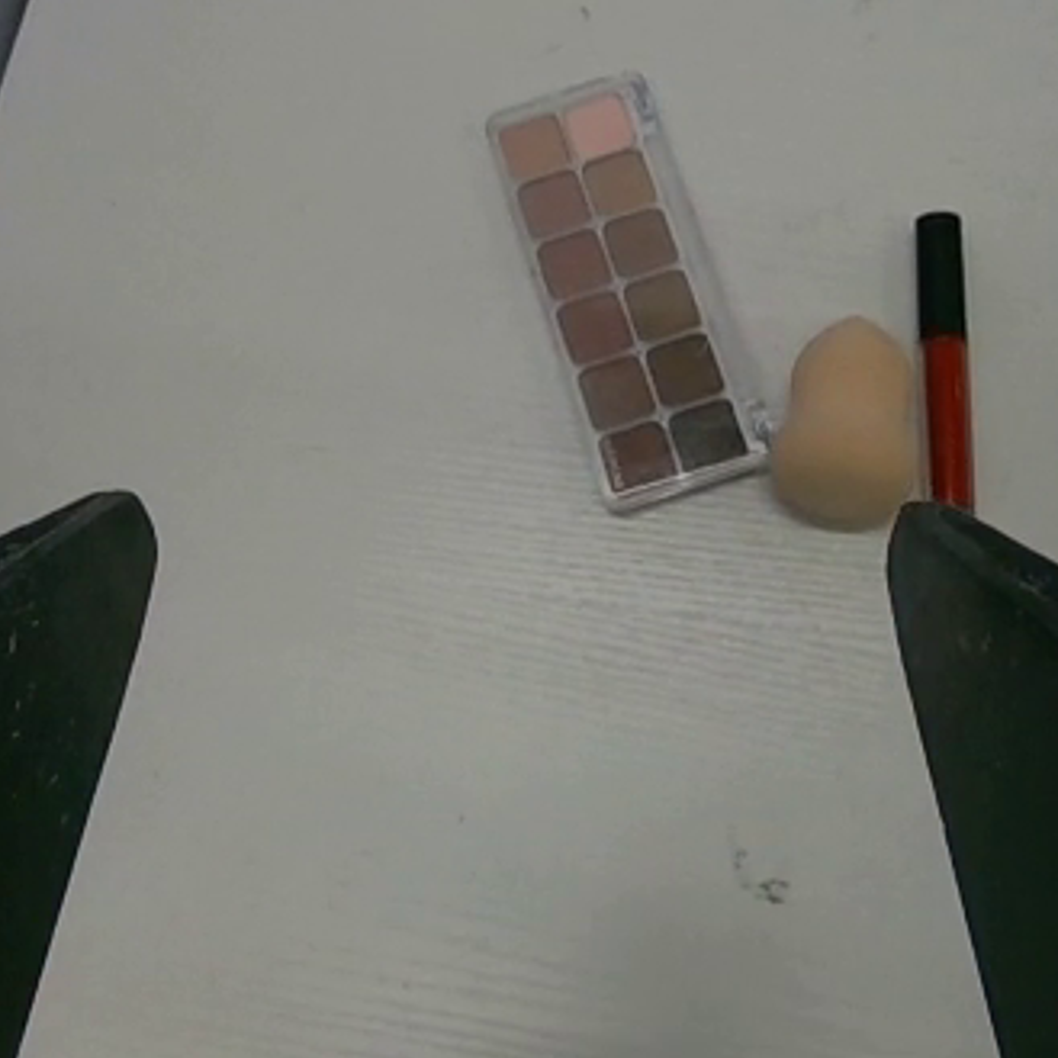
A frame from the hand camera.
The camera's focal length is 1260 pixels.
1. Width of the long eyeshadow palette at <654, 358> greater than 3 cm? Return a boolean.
True
